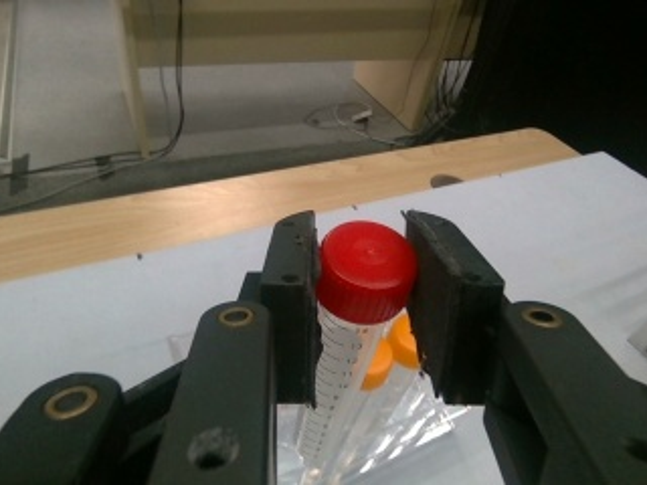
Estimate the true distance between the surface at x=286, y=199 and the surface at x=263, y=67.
about 82.5 inches

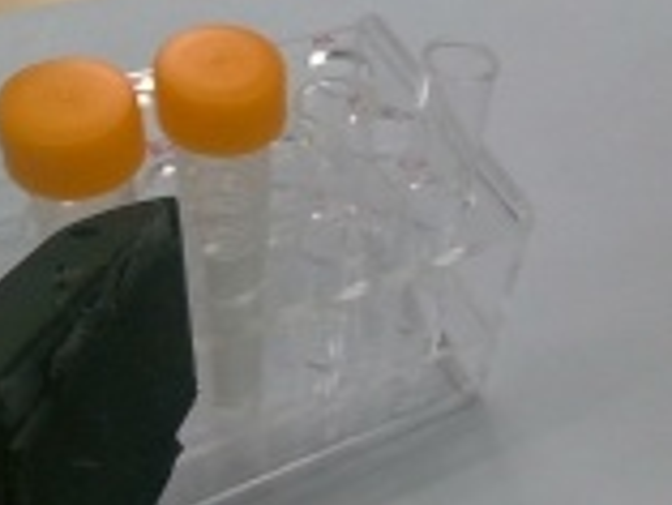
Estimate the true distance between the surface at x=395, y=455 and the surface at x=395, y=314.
about 1.9 inches

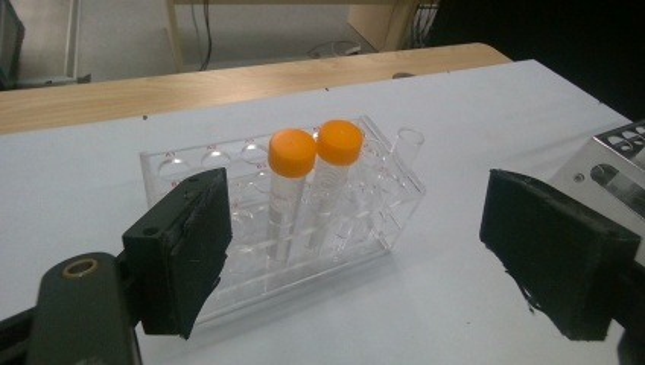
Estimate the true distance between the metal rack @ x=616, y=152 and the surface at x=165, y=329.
about 13.5 inches

